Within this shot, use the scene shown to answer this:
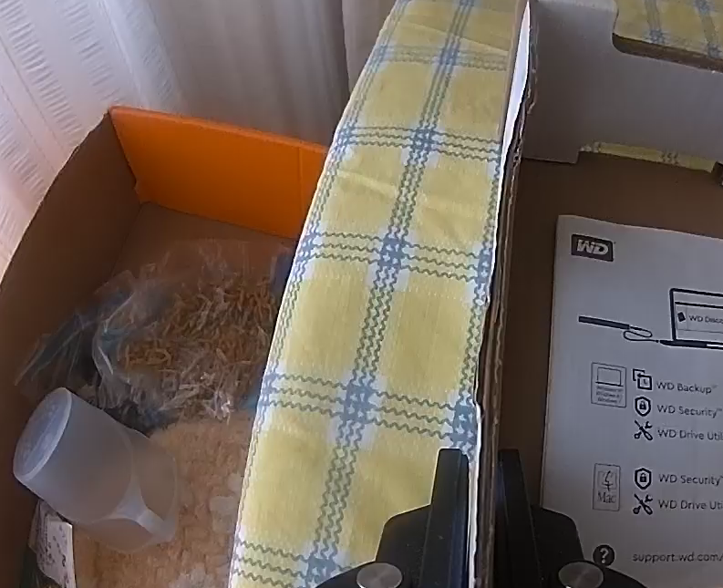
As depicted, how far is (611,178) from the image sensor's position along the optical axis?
0.169 metres

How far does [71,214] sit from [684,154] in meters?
0.301

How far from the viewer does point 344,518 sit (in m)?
0.135

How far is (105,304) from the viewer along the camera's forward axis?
31.6cm

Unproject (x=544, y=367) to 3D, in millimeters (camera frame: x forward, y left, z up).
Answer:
(140, -47, -19)

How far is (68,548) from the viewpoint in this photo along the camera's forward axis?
0.240 m

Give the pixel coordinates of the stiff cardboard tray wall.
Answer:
[503,247]

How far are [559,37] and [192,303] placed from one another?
0.812 feet

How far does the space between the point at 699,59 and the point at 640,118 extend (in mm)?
27

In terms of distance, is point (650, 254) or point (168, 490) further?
point (168, 490)

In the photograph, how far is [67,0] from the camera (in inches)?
9.14

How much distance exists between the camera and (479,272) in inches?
6.46

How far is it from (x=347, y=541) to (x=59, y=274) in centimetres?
24.5

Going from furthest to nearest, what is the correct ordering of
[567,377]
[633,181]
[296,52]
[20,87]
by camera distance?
[296,52], [20,87], [633,181], [567,377]

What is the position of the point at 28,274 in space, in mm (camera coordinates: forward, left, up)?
(267, 182, 13)

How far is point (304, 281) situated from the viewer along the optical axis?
0.171 meters

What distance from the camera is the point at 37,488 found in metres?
0.231

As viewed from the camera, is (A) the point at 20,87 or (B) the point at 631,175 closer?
(B) the point at 631,175
